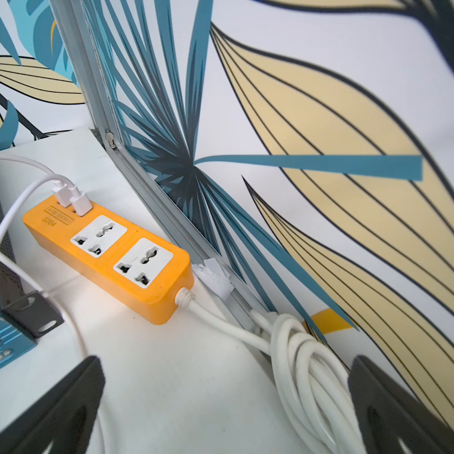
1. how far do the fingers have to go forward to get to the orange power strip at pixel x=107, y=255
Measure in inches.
4.3 inches
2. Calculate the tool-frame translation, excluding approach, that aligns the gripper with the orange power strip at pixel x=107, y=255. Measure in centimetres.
Left 9.6 centimetres / down 2.5 centimetres
